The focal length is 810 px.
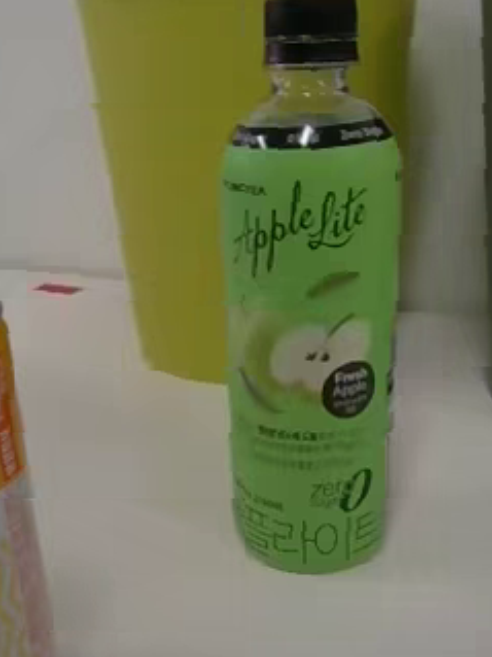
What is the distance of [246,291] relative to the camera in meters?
0.280

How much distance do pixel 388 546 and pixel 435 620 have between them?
0.155 feet

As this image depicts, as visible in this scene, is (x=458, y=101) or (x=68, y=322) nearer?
(x=458, y=101)

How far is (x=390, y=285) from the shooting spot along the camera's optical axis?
0.283m

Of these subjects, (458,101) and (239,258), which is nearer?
(239,258)

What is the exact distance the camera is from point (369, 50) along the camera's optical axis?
427mm

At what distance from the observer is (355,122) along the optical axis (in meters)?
0.266

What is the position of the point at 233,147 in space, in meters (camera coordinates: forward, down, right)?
(0.275, -0.061, -0.004)

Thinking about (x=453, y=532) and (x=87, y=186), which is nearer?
(x=453, y=532)

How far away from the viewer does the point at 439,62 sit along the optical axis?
537 millimetres

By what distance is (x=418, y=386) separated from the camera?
479mm

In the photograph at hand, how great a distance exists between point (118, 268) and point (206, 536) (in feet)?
1.334

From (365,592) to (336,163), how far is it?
0.159 metres

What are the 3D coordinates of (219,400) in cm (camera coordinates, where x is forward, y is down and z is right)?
(46.6, 4.2, -1.6)

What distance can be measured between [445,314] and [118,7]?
31.5 centimetres

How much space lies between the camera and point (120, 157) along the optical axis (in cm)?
47.1

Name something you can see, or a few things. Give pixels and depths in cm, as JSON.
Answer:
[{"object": "green bottle", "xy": [307, 328], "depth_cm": 27.5}]

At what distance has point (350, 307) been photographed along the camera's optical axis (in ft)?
0.900
